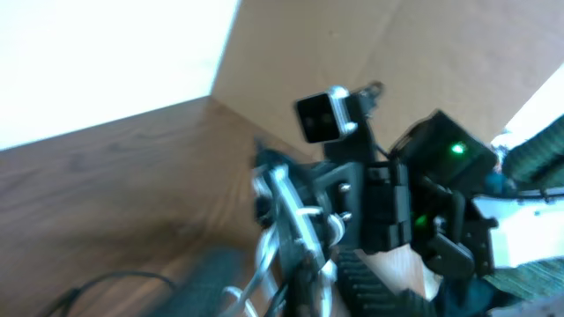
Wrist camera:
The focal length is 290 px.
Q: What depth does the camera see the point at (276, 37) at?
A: 84 centimeters.
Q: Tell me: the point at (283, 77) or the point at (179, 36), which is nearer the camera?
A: The point at (179, 36).
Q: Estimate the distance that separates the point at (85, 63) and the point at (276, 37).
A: 51 centimeters.
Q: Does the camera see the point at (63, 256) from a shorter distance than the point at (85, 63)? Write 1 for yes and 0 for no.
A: 1
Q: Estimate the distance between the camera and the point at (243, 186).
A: 67 centimeters.
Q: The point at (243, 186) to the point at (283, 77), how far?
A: 39 centimeters.
